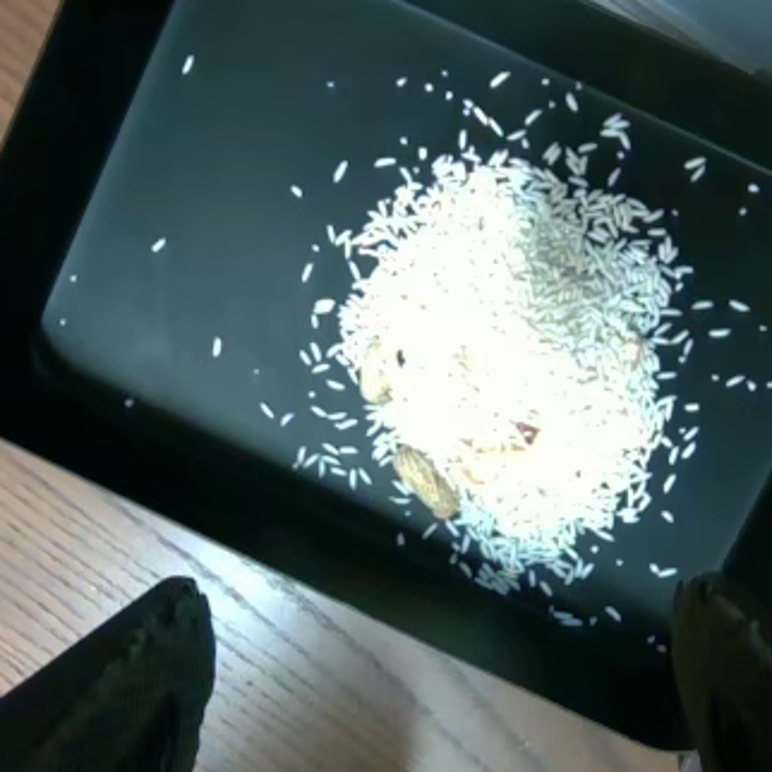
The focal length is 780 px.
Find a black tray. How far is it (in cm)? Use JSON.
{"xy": [329, 5], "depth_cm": 25.8}
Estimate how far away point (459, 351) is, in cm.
26.0
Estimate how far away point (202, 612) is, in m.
0.096
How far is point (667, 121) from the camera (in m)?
0.253
